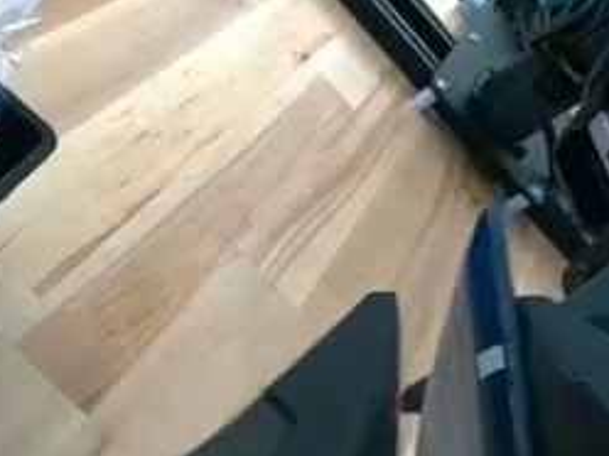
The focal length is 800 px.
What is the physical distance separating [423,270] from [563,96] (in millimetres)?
184

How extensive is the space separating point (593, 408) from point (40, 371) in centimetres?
26.9

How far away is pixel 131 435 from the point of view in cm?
31.8

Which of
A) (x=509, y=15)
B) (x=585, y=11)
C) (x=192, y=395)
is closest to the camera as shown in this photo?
(x=192, y=395)

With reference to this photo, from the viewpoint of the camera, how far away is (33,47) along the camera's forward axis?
383 millimetres

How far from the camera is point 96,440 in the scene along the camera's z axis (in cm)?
30.9

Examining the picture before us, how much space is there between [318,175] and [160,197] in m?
0.119

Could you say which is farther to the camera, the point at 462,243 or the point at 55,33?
the point at 462,243

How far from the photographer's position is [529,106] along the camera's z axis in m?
0.583

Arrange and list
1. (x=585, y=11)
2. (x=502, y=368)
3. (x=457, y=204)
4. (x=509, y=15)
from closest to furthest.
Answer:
(x=502, y=368), (x=585, y=11), (x=457, y=204), (x=509, y=15)

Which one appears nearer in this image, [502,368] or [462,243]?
[502,368]

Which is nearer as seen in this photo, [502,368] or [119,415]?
[502,368]

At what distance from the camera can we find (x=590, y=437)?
0.073 m

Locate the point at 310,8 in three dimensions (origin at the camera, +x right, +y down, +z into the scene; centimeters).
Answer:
(0.5, -15.7, 56.6)

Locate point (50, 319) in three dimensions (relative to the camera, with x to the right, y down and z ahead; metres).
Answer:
(-0.098, 0.036, 0.320)

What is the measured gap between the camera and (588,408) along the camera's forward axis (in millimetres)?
73

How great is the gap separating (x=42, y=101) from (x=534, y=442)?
1.069 ft

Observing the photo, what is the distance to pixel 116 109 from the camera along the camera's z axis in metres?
0.398

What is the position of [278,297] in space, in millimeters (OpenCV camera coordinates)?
(-12, 35, 406)

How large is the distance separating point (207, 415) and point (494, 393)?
266 mm

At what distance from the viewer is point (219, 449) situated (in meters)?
0.066

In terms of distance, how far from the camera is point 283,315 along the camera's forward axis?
0.403 meters

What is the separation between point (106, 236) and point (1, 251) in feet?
0.158
